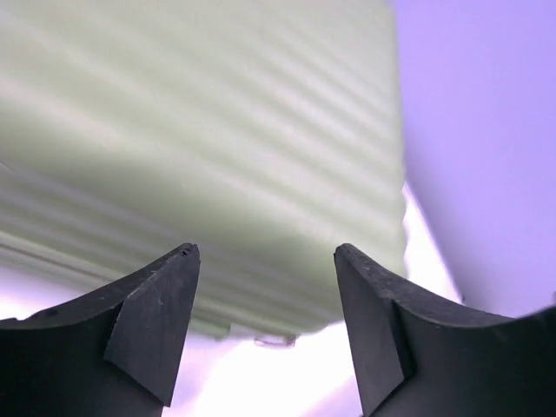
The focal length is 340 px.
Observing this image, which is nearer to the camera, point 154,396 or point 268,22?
point 154,396

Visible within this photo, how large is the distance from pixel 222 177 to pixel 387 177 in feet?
0.454

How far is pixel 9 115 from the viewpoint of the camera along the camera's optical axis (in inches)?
5.14

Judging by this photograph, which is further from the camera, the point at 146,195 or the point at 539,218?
the point at 539,218

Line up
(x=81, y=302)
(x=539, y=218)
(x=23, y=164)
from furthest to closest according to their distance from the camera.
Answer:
(x=539, y=218) → (x=23, y=164) → (x=81, y=302)

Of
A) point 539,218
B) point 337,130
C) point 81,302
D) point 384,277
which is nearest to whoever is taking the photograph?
point 81,302

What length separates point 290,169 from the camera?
0.663ft

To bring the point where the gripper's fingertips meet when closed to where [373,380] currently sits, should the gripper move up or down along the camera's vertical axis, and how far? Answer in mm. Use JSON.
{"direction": "down", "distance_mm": 36}

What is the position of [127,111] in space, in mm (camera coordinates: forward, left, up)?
(156, 71, 47)

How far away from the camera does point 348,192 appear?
0.224 m

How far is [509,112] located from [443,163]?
15.4cm

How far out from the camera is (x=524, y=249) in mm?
653

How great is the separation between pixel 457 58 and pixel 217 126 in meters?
0.702

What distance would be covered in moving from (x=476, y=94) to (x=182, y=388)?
72.8 cm

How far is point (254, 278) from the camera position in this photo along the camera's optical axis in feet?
0.683

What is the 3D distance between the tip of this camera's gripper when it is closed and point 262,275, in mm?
59

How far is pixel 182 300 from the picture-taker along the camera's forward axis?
0.134 meters

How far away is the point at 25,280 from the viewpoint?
30.5cm

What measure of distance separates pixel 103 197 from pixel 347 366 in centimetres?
42.0

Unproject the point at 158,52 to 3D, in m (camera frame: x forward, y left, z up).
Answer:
(0.179, 0.065, 0.085)

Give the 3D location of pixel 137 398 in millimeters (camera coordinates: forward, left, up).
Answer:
(100, 43, -55)

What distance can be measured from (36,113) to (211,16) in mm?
128

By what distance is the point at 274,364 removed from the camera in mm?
411

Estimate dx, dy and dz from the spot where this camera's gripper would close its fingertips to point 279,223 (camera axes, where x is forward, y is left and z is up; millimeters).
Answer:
(36, -5, 11)

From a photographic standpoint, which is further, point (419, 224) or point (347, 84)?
point (419, 224)

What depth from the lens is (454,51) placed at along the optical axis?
27.32 inches

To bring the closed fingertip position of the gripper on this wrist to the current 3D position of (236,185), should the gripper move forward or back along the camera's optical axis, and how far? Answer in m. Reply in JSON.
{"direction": "forward", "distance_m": 0.027}
